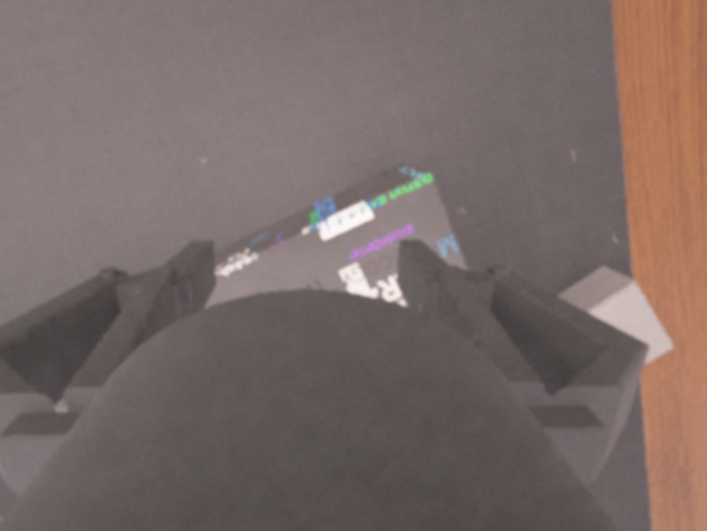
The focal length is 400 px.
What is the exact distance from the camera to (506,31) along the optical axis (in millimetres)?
211

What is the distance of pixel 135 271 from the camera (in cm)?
22.9

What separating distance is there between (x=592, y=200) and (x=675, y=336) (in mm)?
1363

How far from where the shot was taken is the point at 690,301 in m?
1.28

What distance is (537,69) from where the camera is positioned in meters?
0.22

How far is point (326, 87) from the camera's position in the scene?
0.21 meters

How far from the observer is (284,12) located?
195 millimetres

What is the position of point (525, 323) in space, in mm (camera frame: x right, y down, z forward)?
(44, 15, 110)

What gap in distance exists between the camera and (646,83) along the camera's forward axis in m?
1.05

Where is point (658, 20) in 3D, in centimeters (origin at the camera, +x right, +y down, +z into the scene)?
(71.8, -59.0, 100.8)

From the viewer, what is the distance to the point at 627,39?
1.01 meters

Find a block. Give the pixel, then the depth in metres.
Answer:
[619,307], 0.239 metres
